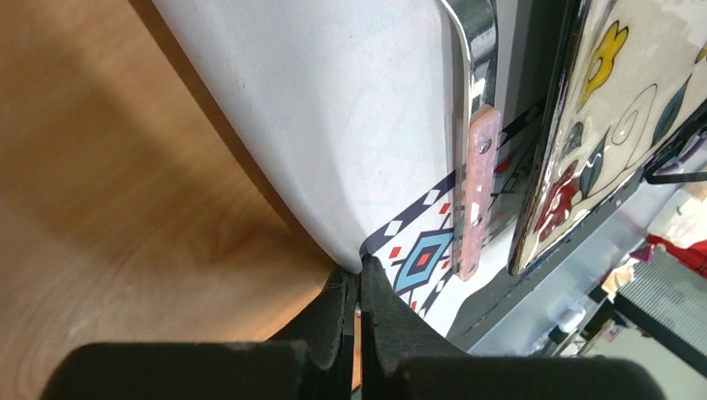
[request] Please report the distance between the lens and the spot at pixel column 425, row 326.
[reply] 8.3 centimeters
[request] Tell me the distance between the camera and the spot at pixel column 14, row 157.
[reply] 6.7 centimeters
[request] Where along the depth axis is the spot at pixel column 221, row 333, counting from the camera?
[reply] 12.9 centimeters
